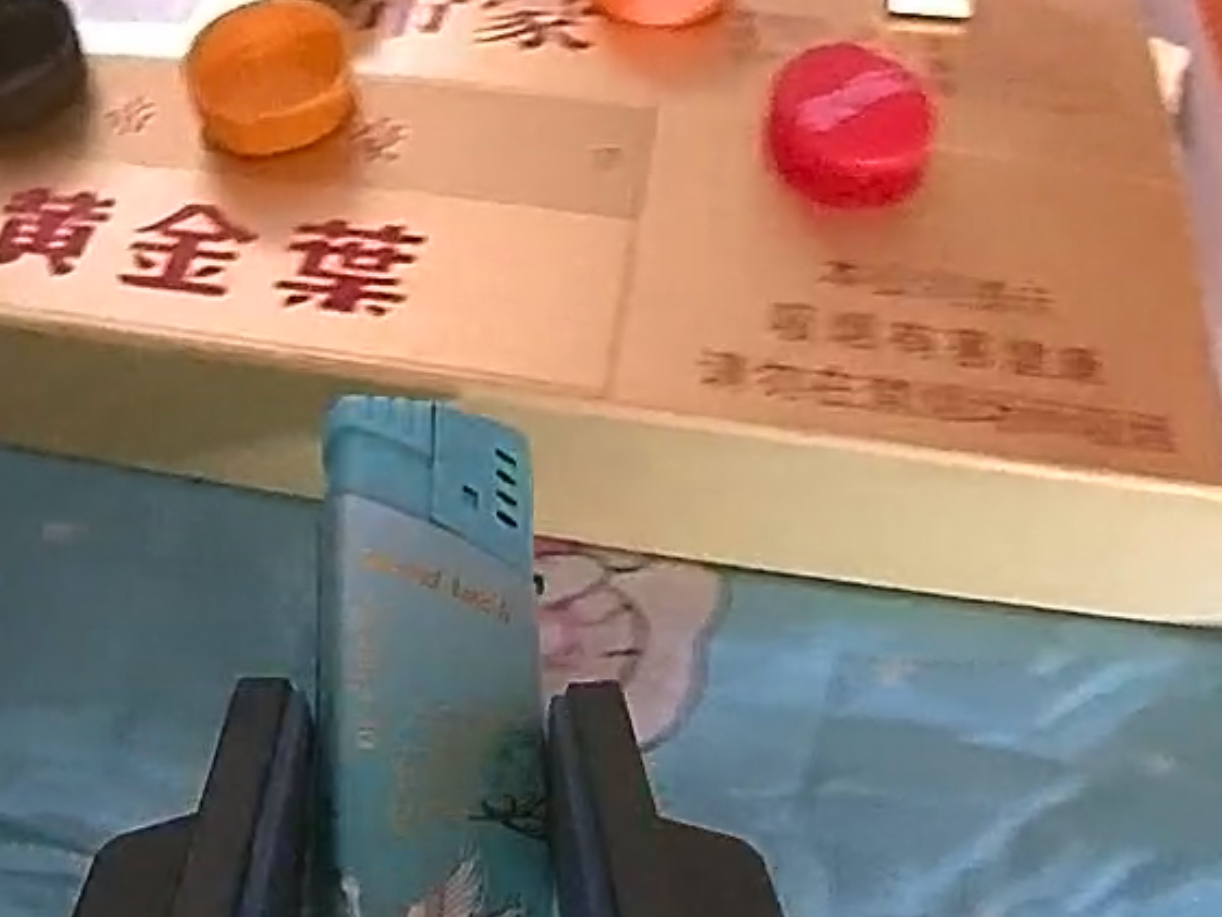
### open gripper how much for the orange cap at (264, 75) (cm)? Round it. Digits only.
3

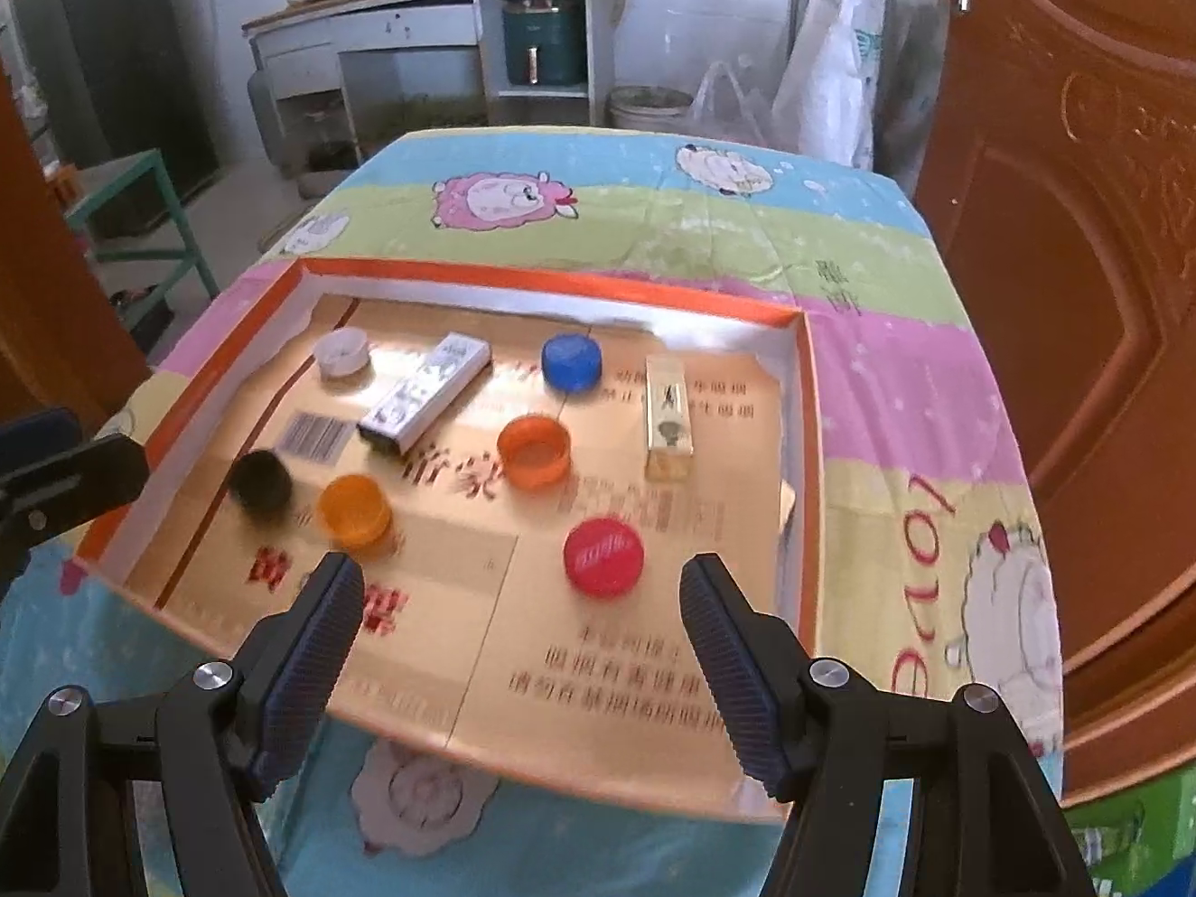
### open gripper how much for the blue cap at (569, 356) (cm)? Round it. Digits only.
3

